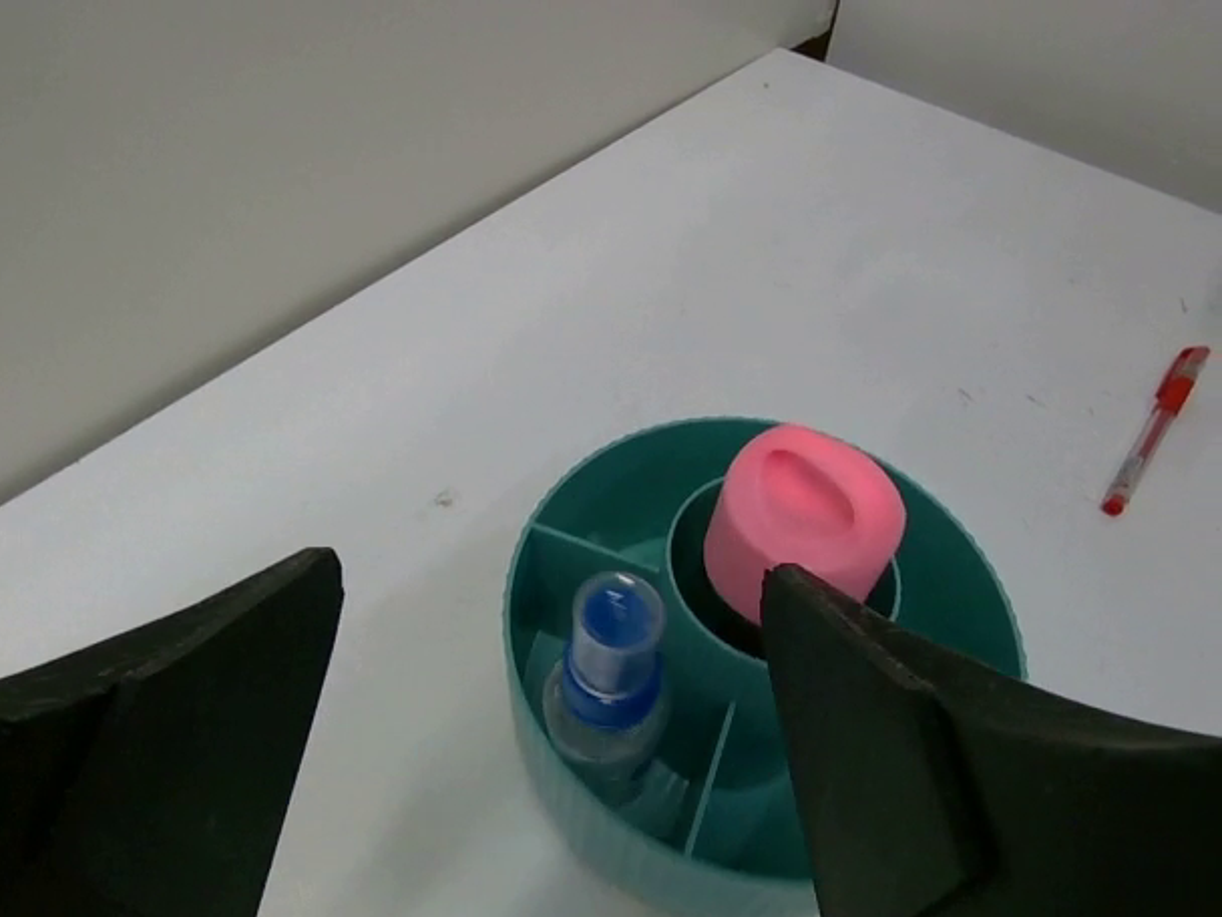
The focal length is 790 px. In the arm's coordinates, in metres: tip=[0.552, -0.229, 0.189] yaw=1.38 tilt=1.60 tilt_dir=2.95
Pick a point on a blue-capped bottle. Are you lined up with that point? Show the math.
Blue-capped bottle: at (603, 692)
Spot straight below the gripper: (551, 752)
Offset right in the image ≈ 0.014 m
Offset up in the image ≈ 0.009 m
Image right, in the arm's axes = (cos(yaw), sin(yaw)) = (cos(1.38), sin(1.38)) = (0.190, 0.982)
Image up, in the arm's axes = (-sin(yaw), cos(yaw)) = (-0.982, 0.190)
Move = offset right * image right + offset up * image up = 0.014 * (0.190, 0.982) + 0.009 * (-0.982, 0.190) = (-0.006, 0.015) m
Target = tip + move = (0.552, -0.229) + (-0.006, 0.015) = (0.546, -0.214) m
Distance to move = sqrt((-0.006)^2 + 0.015^2) = 0.016 m
Lined up (within 0.02 m)? 0.016 < 0.02, so yes
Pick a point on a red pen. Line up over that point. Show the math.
Red pen: at (1174, 391)
Spot straight below the gripper: (551, 752)
Offset right in the image ≈ 0.325 m
Offset up in the image ≈ 0.231 m
Image right, in the arm's axes = (cos(yaw), sin(yaw)) = (cos(1.38), sin(1.38)) = (0.190, 0.982)
Image up, in the arm's axes = (-sin(yaw), cos(yaw)) = (-0.982, 0.190)
Move = offset right * image right + offset up * image up = 0.325 * (0.190, 0.982) + 0.231 * (-0.982, 0.190) = (-0.165, 0.363) m
Target = tip + move = (0.552, -0.229) + (-0.165, 0.363) = (0.387, 0.134) m
Distance to move = sqrt((-0.165)^2 + 0.363^2) = 0.399 m
Lined up already (within 0.02 m)? 0.399 >= 0.02, so no
